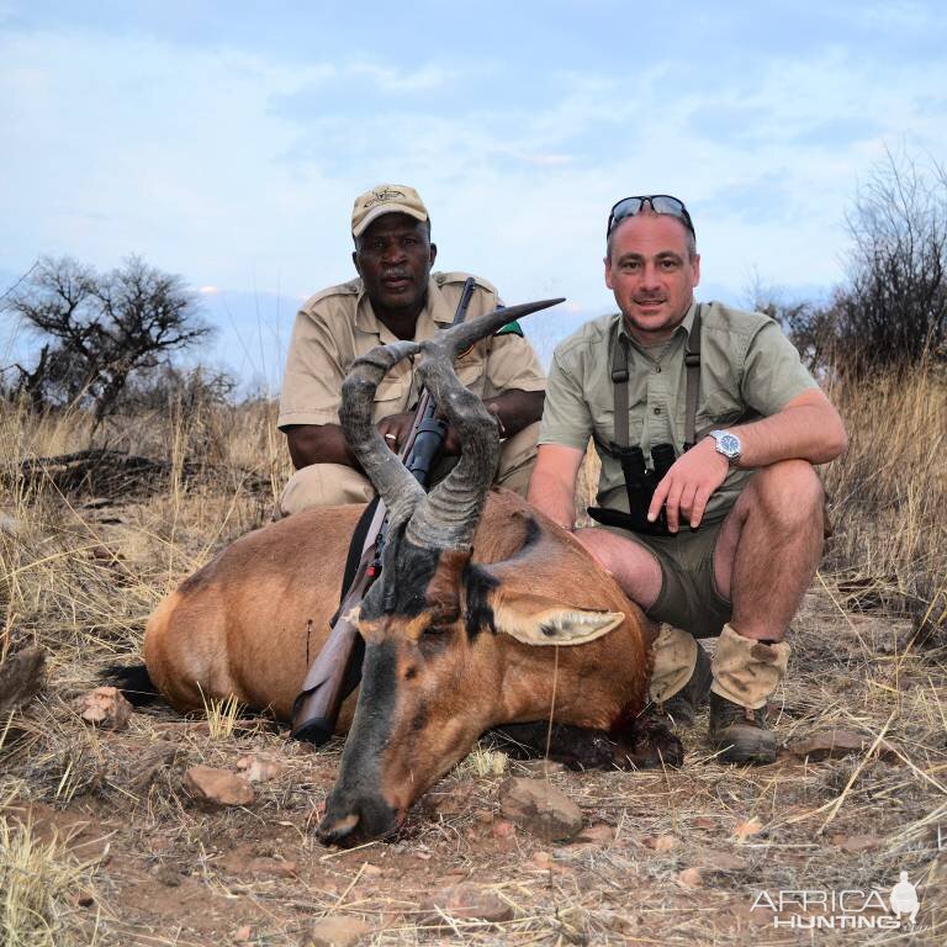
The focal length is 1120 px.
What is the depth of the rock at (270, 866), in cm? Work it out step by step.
Opposite edges: (249, 865), (297, 870)
Physical span ≈ 14.0 cm
Apparent span = √((297 - 249)² + (870 - 865)²) = 48 px
Distance from the camera = focal length · physical span / apparent span = 1120 · 14.0 / 48 = 326.7 cm
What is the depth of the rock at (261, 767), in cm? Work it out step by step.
Opposite edges: (236, 766), (281, 767)
Physical span ≈ 15.9 cm
Apparent span = √((281 - 236)² + (767 - 766)²) = 45 px
Distance from the camera = focal length · physical span / apparent span = 1120 · 15.9 / 45 = 395.7 cm
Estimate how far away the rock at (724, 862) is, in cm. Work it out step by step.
Opposite edges: (694, 863), (747, 862)
Physical span ≈ 14.9 cm
Apparent span = √((747 - 694)² + (863 - 862)²) = 53 px
Distance from the camera = focal length · physical span / apparent span = 1120 · 14.9 / 53 = 314.9 cm
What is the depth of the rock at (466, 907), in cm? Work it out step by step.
Opposite edges: (418, 912), (514, 908)
Physical span ≈ 24.7 cm
Apparent span = √((514 - 418)² + (912 - 908)²) = 96 px
Distance from the camera = focal length · physical span / apparent span = 1120 · 24.7 / 96 = 288.2 cm
